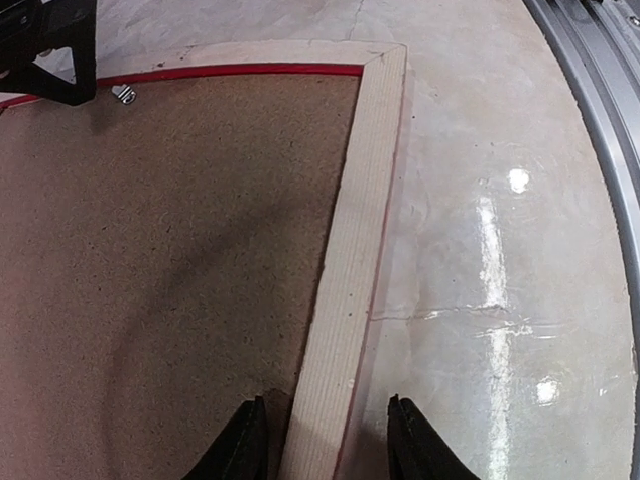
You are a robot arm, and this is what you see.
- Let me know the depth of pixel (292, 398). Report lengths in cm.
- Its depth is about 10.6 cm.
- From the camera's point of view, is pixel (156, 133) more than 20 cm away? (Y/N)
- N
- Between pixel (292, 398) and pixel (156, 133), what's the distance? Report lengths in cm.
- Straight line: 12.8 cm.
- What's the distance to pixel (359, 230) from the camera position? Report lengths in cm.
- Maybe 12.1 cm.
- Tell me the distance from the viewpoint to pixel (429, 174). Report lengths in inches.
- 5.1 in, roughly.
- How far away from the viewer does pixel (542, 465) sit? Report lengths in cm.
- About 8.8 cm.
